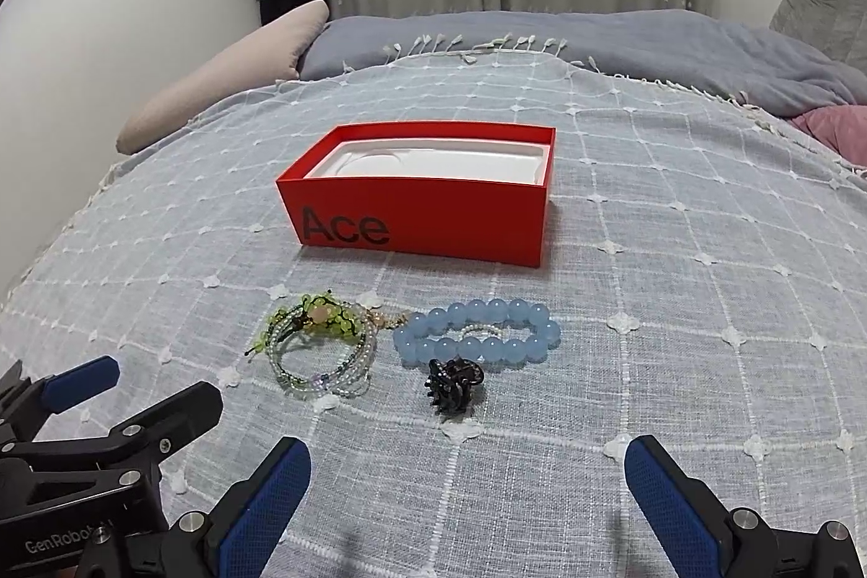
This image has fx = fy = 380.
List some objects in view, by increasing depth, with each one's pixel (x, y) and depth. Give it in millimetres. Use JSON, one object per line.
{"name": "black hair claw clip", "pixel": [450, 385], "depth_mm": 166}
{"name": "clear bead bracelet", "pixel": [323, 313], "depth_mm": 198}
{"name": "red box", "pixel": [470, 190], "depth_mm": 199}
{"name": "blue bead bracelet", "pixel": [481, 322], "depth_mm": 200}
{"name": "beige pillow", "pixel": [271, 53], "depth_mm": 642}

